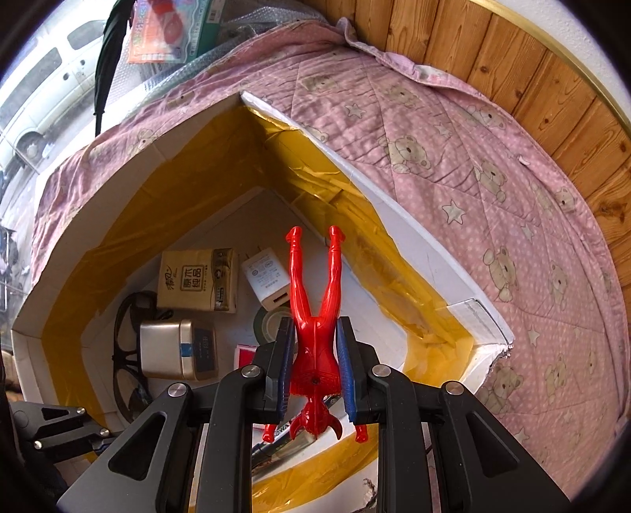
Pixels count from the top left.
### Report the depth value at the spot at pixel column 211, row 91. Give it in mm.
about 321 millimetres

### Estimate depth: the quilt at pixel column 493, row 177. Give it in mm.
about 243 millimetres

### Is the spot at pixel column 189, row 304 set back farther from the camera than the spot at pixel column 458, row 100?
no

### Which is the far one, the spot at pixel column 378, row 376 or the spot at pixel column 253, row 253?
the spot at pixel column 253, row 253

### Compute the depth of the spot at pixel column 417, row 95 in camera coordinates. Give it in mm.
about 292 millimetres

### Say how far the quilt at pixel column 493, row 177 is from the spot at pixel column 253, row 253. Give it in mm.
about 315 millimetres

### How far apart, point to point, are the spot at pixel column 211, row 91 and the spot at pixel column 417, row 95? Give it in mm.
about 344 millimetres

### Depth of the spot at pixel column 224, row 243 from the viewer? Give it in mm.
about 226 millimetres

